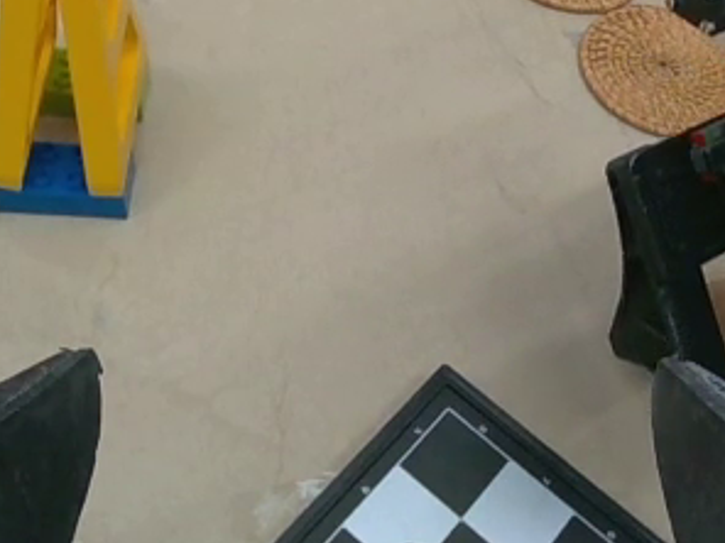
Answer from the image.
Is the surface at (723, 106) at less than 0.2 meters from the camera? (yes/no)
No.
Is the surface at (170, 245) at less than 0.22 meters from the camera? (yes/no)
No.
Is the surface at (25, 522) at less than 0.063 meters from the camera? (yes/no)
No.
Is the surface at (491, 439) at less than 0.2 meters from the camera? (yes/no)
No.
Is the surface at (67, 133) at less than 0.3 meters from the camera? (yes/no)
No.
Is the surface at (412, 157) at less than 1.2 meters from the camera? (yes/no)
Yes.
